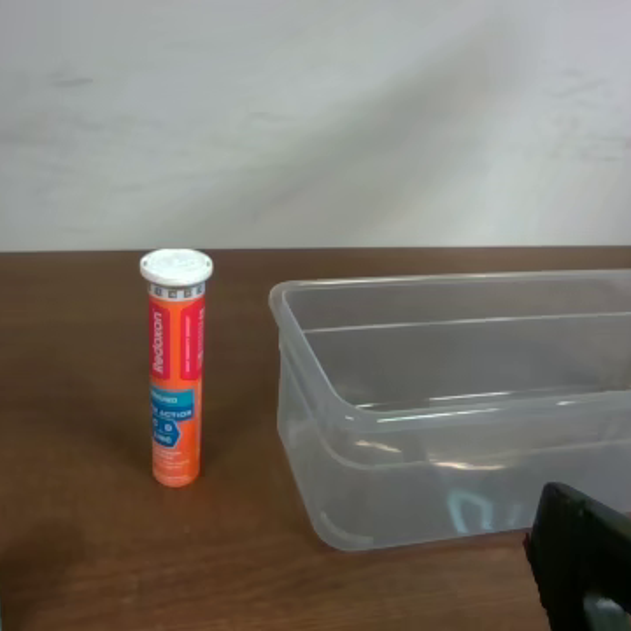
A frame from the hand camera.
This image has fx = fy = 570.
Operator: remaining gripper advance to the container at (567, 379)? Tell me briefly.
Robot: 296 mm forward.
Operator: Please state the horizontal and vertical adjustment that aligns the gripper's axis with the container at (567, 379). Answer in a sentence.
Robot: The gripper should go 231 mm to the right and 160 mm down.
